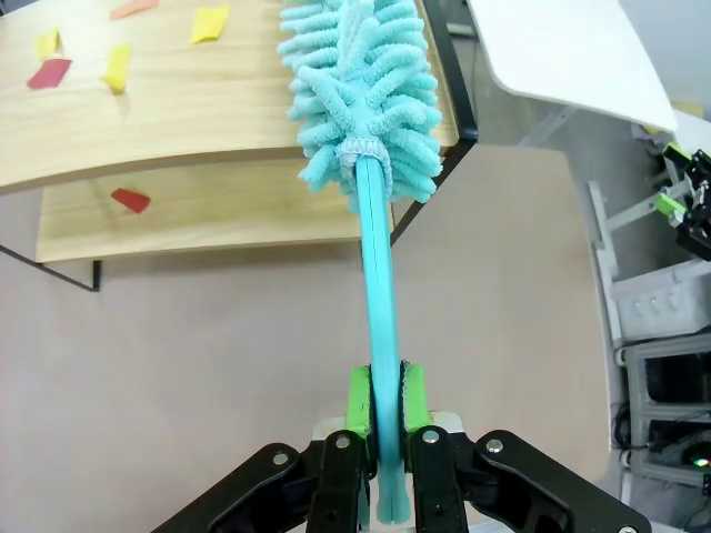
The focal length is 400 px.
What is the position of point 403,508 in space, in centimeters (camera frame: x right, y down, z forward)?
(1.5, 8.0, 12.2)

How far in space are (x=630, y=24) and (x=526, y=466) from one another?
1.384 m

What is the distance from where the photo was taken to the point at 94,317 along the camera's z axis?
485mm

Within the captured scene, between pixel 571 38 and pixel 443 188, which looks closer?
pixel 443 188

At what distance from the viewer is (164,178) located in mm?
381

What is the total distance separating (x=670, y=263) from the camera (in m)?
1.776

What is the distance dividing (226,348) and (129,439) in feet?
0.647

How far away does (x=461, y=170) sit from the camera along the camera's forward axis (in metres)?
0.624

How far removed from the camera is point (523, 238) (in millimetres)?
618

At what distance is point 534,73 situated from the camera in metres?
0.710

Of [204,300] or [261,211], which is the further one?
[204,300]

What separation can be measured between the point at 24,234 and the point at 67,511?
17.21 inches

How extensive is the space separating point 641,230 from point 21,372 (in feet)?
8.027

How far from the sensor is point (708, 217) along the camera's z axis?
0.340m

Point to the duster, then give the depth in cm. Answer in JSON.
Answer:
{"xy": [362, 99], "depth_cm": 13.8}

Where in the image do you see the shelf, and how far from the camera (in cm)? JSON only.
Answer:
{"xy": [189, 116], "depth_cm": 20.9}

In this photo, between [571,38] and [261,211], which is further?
[571,38]

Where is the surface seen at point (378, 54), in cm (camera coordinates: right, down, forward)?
(0.7, -8.3, 13.8)

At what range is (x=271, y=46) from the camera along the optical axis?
22.7cm
